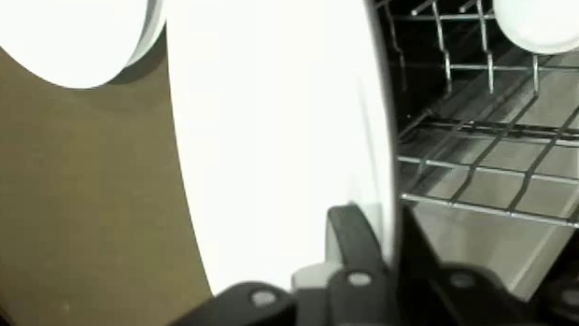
camera-to-point (507, 86) distance: 65.4 centimetres.
distance point (574, 319) to point (404, 272): 3.8 centimetres.
distance from point (345, 255) to point (112, 242): 45.2 centimetres.
point (90, 287) vs point (345, 255) closest: Point (345, 255).
camera range to point (574, 319): 11.8 centimetres.
sensor-to-point (14, 40) distance: 43.1 centimetres.
point (404, 272) camera distance: 14.7 centimetres.
distance camera to point (112, 242): 56.3 centimetres.
